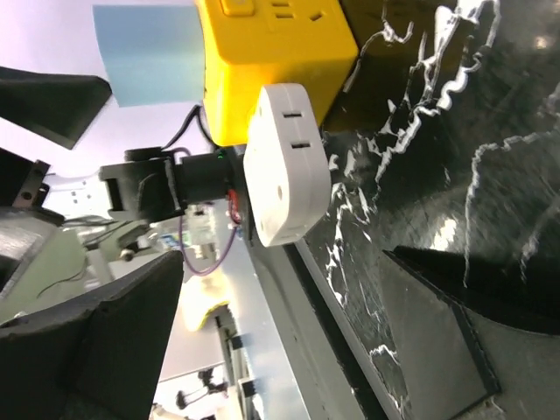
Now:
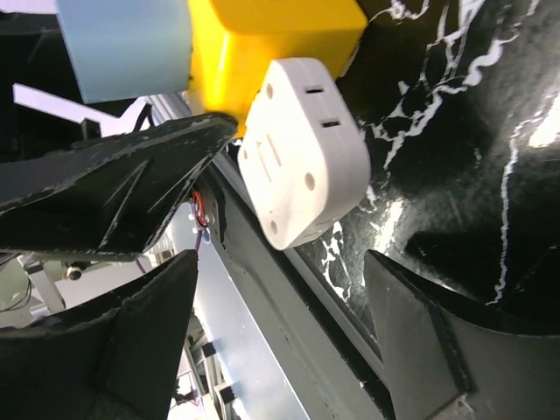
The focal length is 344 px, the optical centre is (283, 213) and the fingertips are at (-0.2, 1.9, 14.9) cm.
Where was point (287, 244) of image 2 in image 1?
[268, 243]
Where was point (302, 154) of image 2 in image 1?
[276, 169]
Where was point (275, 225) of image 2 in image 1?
[262, 225]
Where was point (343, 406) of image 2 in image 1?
[337, 411]
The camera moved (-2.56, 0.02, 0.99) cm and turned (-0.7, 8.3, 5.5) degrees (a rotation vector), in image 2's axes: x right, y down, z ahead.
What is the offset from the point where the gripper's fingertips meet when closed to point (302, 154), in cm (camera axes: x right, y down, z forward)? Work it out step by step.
Match in image 1: (276, 169)
Lens distortion: small
Without the rotation = (276, 169) rotated by (0.7, -8.3, -5.5) degrees = (221, 167)
Shift in x = 221 - 302 = -81 px
Pixels from centre = 221 - 283 = -62 px
Depth = (focal length * move right - pixels from centre * move ahead) / shift = (344 * (-2.56) - (-62) * 0.99) / (-81) = (-880.64 - (-61.38)) / (-81) = -819.26 / (-81) = 10.1 cm
Right of the camera = (x - centre x) * depth / focal length = (302 - 283) * 10.1 / 344 = 0.6 cm
Down from the camera = (y - centre y) * depth / focal length = (154 - 213) * 10.1 / 344 = -1.7 cm
From the fingertips = (right, down, depth) - fingertips = (0.6, -1.7, 10.1) - (-0.2, 1.9, 14.9) = (0.8, -3.6, -4.8) cm
Would the fingertips close on that exact spot? no
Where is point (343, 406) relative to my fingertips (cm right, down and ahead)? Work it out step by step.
Match in image 1: (337, 411)
Lens distortion: small
Without the rotation = (337, 411) rotated by (0.7, -8.3, -5.5) degrees = (305, 399)
Shift in x = 305 - 343 = -38 px
Pixels from centre = 305 - 283 = 22 px
Depth = (focal length * move right - pixels from centre * move ahead) / shift = (344 * (-2.56) - 22 * 0.99) / (-38) = (-880.64 - 21.78) / (-38) = -902.42 / (-38) = 23.7 cm
Right of the camera ≈ 4.2 cm
Down from the camera ≈ 13.4 cm
From the fingertips = (right, down, depth) - fingertips = (4.2, 13.4, 23.7) - (-0.2, 1.9, 14.9) = (4.4, 11.5, 8.8) cm
Would the fingertips close on that exact spot? no
